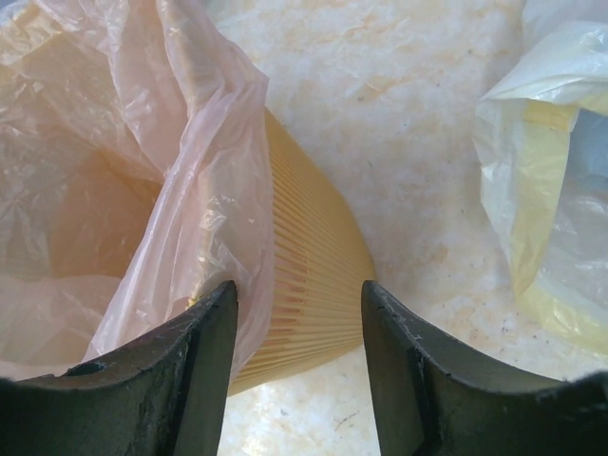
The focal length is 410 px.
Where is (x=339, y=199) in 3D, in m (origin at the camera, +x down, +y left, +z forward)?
(-0.029, -0.036, 0.409)

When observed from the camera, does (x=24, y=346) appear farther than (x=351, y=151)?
No

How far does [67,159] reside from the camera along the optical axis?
1.068 feet

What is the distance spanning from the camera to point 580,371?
329mm

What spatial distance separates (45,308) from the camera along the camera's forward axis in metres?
0.240

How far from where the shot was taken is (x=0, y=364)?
20.4 cm

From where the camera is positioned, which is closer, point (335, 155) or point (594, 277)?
point (594, 277)

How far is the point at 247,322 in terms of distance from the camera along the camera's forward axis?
156mm

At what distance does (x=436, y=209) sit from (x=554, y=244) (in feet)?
0.399

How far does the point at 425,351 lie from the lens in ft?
0.269

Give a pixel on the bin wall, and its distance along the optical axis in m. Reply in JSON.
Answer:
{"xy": [311, 256], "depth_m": 0.245}

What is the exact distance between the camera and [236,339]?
0.151m

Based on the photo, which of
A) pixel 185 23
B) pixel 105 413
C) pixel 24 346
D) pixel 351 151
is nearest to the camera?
pixel 105 413

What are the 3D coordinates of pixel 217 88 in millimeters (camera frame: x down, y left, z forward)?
(-57, 36, 170)

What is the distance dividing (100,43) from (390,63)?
331 millimetres

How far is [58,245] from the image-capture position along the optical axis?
13.03 inches

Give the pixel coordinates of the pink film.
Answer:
(49,171)

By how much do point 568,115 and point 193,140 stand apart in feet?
0.628

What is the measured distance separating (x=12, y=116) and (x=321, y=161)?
30.1 cm
